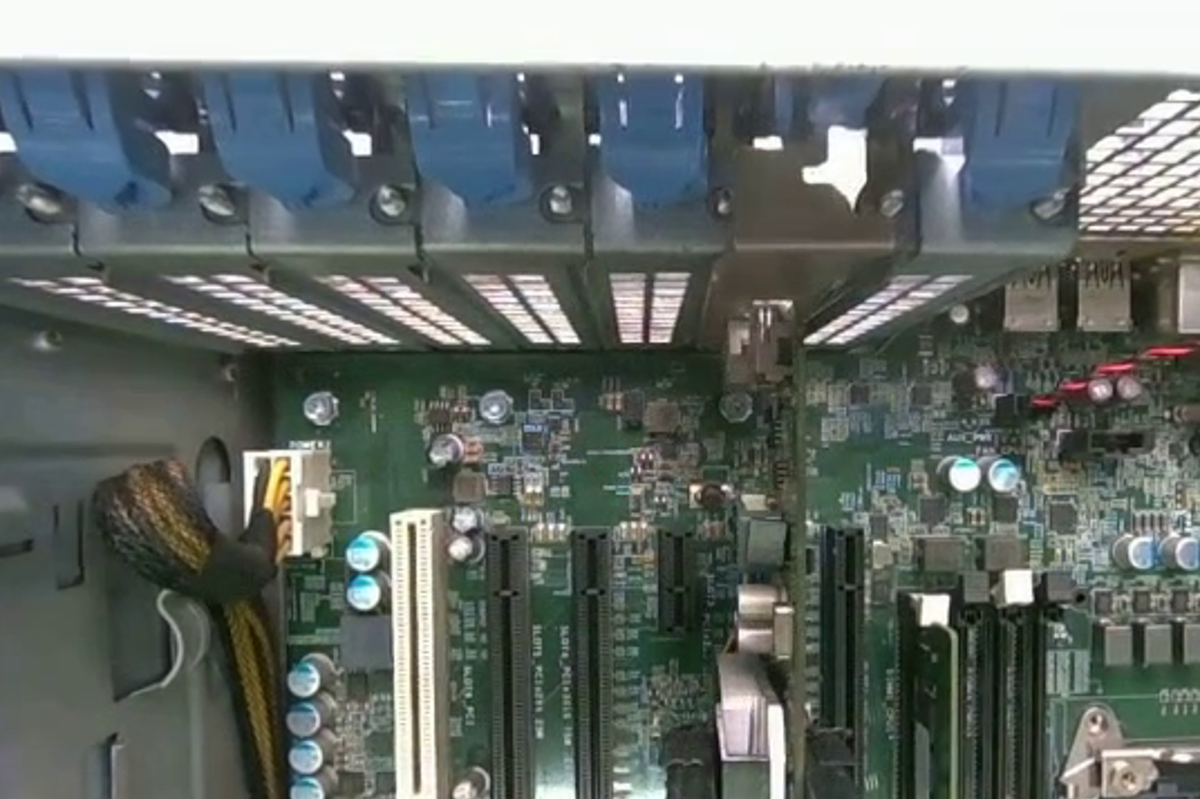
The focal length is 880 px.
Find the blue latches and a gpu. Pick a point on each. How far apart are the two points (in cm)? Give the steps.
Blue latches: pixel (654, 135), depth ≈ 9.4 cm
Gpu: pixel (753, 753), depth ≈ 13.7 cm
Gap in the image plane ≈ 8.1 cm
Depth gap = 13.7 - 9.4 = 4.3 cm
Total distance = √(gap in the image plane² + depth gap²) = √(8.1² + 4.3²) = 9.2 cm
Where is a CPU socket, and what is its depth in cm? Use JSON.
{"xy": [1196, 782], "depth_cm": 22.5}
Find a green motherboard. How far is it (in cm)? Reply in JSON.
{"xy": [1039, 484], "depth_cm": 22.3}
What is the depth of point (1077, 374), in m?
0.222
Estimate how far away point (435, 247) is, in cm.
10.7
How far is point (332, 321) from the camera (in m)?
0.161
